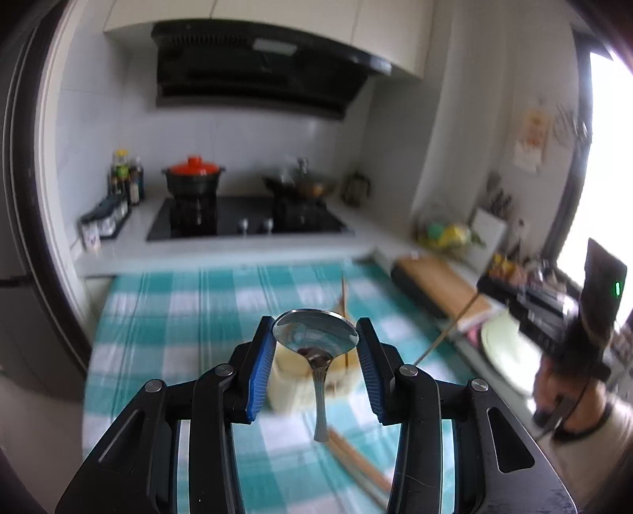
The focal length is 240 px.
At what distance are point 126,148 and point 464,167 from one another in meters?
1.516

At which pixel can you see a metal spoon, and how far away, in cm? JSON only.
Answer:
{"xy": [317, 336], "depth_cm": 10.8}

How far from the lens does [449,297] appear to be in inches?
24.85

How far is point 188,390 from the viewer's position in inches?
2.59

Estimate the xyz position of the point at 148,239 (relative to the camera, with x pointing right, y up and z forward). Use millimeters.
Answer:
(-517, 70, 634)

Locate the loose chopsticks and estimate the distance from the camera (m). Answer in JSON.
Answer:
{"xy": [356, 461], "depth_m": 0.299}

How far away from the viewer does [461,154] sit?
870 mm

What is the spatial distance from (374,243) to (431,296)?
33.1 cm

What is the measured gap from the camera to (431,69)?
2.331 ft

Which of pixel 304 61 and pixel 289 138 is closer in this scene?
pixel 304 61

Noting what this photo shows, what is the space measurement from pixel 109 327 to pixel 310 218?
81.2 cm

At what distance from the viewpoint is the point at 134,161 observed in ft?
2.559

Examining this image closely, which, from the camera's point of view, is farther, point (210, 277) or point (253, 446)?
point (210, 277)

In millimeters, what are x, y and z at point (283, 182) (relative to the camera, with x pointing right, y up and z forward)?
(-110, 279, 826)

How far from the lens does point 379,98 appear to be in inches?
41.14

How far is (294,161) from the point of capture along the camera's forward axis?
1163 millimetres

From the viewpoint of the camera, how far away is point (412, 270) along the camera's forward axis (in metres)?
0.730

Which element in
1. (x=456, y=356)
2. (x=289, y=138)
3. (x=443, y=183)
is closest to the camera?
(x=456, y=356)

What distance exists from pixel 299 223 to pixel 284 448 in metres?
0.769

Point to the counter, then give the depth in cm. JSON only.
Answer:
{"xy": [217, 249], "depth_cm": 67.6}
